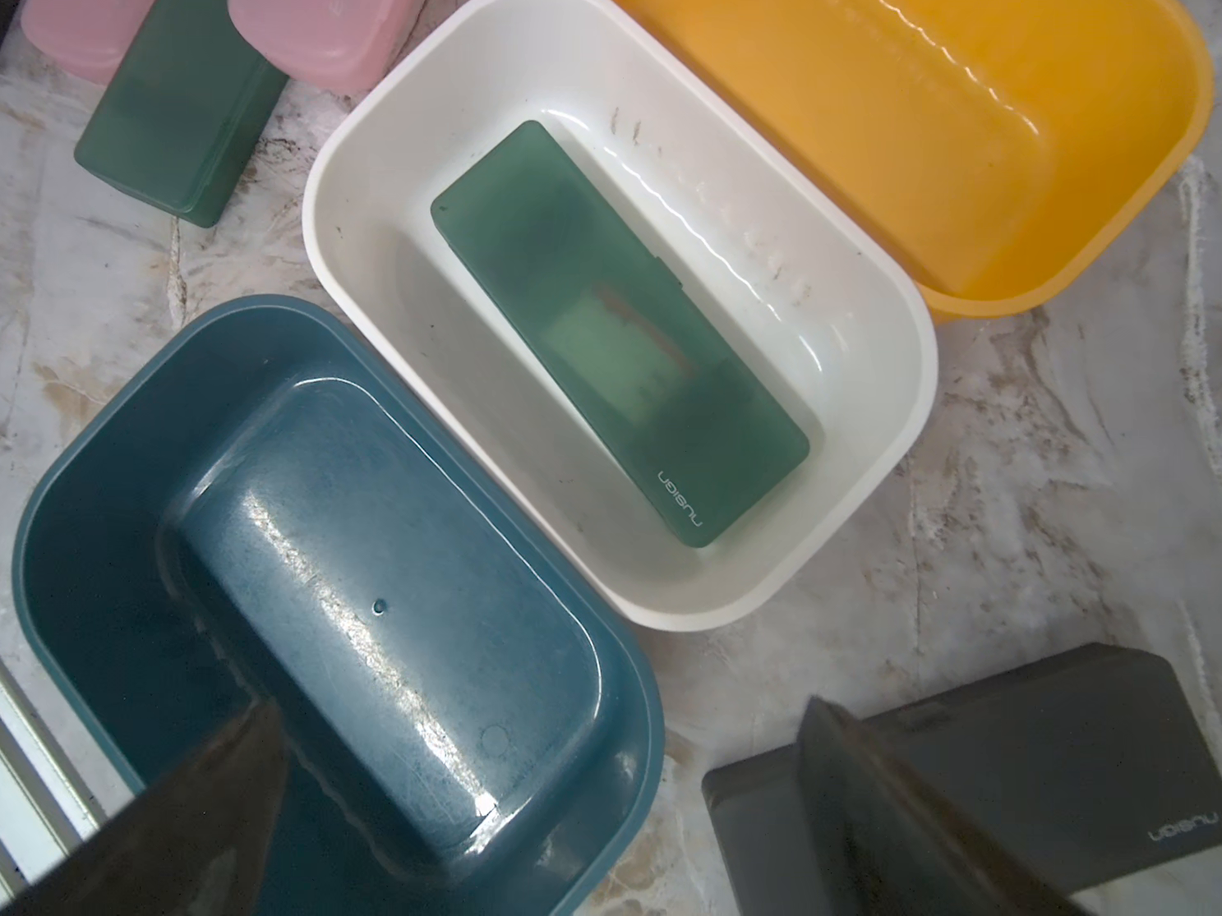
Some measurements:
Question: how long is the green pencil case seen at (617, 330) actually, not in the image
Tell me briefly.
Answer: Probably 19.4 cm.

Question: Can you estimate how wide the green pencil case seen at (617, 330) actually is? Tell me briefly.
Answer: About 7.1 cm.

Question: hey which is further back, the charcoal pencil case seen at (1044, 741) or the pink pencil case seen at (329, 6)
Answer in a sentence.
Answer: It's the pink pencil case.

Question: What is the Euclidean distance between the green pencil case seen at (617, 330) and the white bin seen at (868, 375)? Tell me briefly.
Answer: Just about 10.6 cm.

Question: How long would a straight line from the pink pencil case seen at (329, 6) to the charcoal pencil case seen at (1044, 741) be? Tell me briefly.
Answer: 43.1 cm or so.

